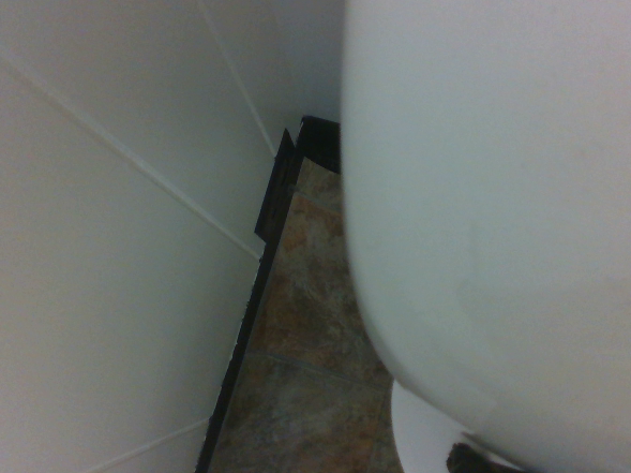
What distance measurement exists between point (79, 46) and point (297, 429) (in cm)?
62.6

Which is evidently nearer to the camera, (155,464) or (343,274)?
(155,464)

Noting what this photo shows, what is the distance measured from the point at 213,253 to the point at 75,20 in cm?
29.9

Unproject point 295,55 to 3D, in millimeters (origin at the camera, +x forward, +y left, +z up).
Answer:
(587, 18, 164)

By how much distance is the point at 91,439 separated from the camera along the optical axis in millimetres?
401

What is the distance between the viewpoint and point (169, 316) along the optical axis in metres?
0.479

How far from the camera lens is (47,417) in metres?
0.335

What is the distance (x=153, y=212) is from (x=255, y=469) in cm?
50.3

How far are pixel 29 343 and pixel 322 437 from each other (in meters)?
0.563

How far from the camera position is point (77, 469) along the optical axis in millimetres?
391

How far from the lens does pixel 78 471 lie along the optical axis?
393mm

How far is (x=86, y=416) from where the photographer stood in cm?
38.2

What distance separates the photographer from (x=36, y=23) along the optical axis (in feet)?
0.792

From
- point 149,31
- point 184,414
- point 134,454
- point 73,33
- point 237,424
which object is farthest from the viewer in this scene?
point 237,424

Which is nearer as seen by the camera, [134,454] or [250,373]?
[134,454]

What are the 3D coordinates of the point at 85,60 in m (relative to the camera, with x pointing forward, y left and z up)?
(0.279, 0.098, 0.075)

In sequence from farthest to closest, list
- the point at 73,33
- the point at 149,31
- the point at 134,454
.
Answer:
the point at 134,454, the point at 149,31, the point at 73,33

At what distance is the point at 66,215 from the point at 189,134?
13.4cm

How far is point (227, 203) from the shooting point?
0.545 m

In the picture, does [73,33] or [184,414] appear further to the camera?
[184,414]

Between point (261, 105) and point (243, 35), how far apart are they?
0.325 ft

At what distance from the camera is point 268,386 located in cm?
81.3

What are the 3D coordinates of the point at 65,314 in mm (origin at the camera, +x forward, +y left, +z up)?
(322, 122, -38)
